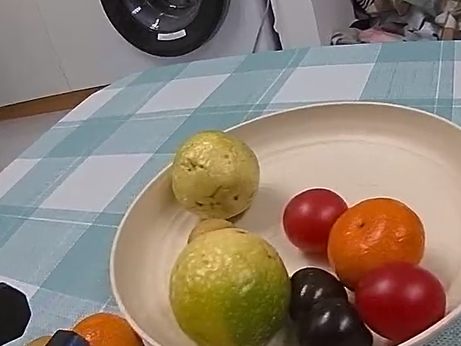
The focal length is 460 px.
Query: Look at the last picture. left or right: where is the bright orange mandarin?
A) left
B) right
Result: B
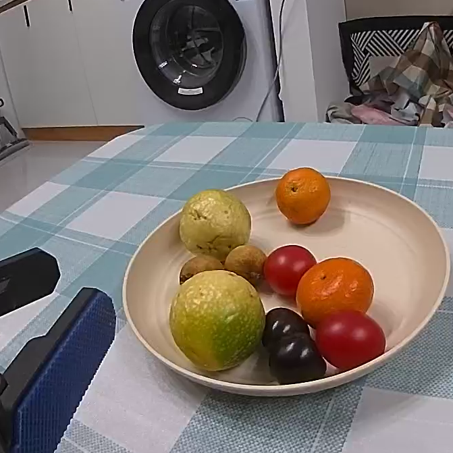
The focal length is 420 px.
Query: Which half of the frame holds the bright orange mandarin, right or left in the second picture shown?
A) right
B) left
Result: A
